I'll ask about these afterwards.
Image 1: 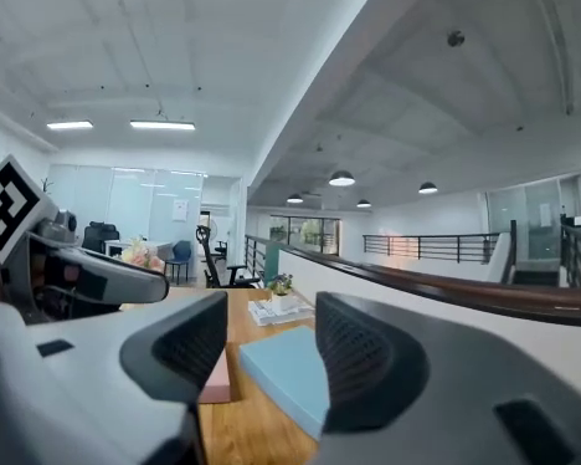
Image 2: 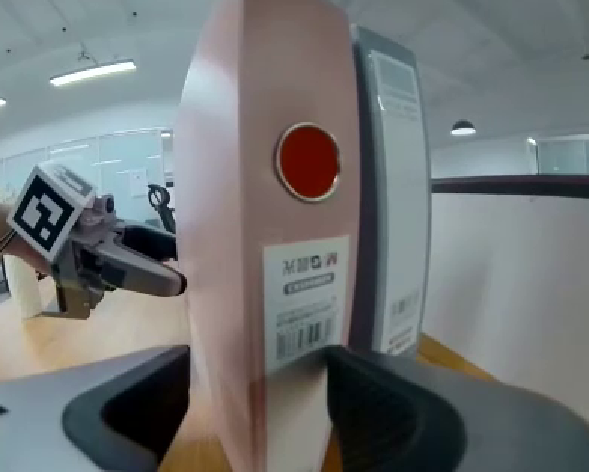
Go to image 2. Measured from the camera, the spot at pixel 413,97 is 0.12 metres away.
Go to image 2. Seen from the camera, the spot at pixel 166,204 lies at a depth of 1.39 metres.
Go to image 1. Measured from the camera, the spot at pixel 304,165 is 5.86 metres away.
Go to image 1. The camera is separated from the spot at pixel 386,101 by 2.88 metres.
